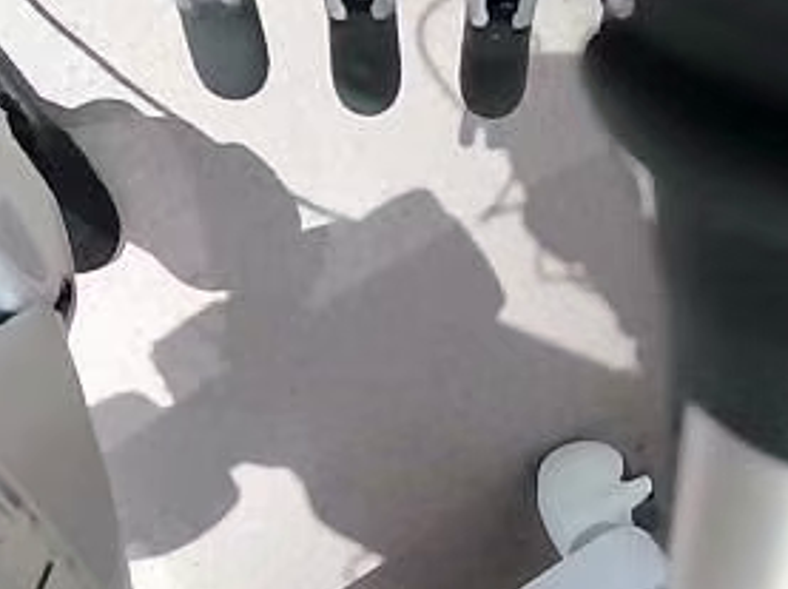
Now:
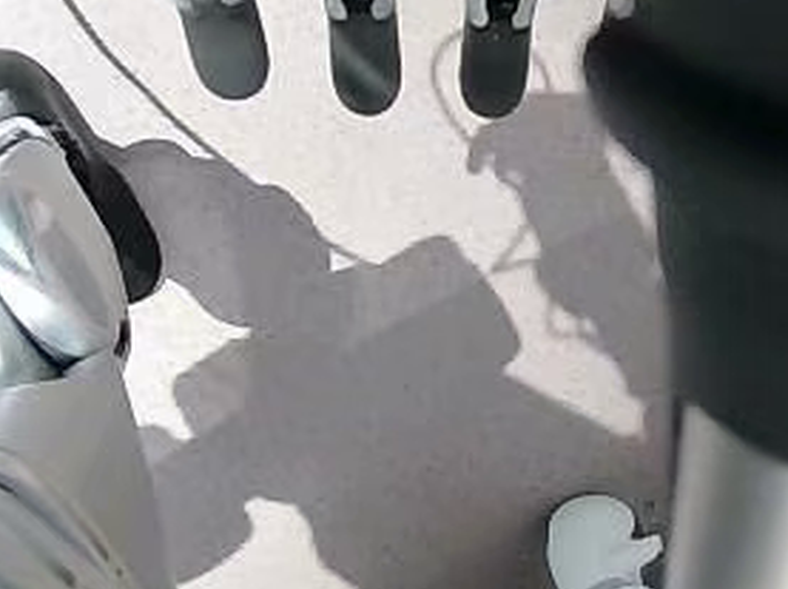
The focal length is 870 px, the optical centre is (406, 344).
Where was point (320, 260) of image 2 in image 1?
[288, 216]
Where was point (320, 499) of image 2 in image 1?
[306, 460]
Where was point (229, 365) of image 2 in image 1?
[203, 330]
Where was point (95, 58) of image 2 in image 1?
[33, 13]
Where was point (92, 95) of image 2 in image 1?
[30, 53]
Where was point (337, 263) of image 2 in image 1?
[308, 219]
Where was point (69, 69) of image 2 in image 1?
[4, 27]
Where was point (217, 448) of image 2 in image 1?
[198, 413]
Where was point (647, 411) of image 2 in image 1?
[640, 349]
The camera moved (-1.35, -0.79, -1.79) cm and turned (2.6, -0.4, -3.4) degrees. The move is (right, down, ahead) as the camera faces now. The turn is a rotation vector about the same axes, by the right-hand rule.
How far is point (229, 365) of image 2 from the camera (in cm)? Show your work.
Match in image 1: (203, 330)
Lens distortion: small
With the camera's turn undone = (203, 330) rotated by (-2.6, 0.4, 3.4) degrees = (209, 358)
Disparity in x = 209 − 229 = -20 px
Pixels from centre = 209 − 406 = -197 px
Depth = (focal length × move right − pixels from centre × move ahead) ÷ disparity = (870 × (-1.35) − (-197) × (-1.79)) ÷ (-20) = (-1174.5 − 352.63) ÷ (-20) = -1527.13 ÷ (-20) = 76.4 cm
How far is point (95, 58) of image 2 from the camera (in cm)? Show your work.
Match in image 1: (33, 13)
Lens distortion: too large to triangulate
Estimated depth ≈ 64.5 cm
